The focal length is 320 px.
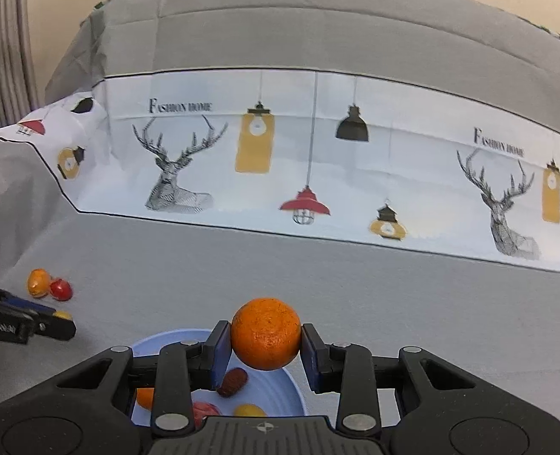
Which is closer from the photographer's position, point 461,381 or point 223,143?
point 461,381

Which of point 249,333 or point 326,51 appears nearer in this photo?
point 249,333

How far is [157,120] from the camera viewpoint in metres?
0.564

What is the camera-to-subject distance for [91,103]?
1.849 ft

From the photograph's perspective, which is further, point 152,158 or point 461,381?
point 152,158

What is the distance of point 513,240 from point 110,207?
0.739 metres

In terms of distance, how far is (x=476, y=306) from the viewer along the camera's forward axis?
36.0 cm

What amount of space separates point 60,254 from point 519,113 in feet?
2.835

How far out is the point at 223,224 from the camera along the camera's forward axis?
1.601 feet

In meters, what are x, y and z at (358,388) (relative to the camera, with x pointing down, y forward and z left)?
(0.040, 0.070, -0.020)

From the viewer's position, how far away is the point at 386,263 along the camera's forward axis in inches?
16.81

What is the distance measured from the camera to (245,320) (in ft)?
0.448

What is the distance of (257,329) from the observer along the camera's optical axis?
0.132 meters

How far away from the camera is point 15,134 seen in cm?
40.9

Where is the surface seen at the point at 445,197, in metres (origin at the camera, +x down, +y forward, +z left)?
(-0.059, 0.506, -0.292)

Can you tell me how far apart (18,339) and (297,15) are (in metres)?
0.602

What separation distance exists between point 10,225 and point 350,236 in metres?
0.538
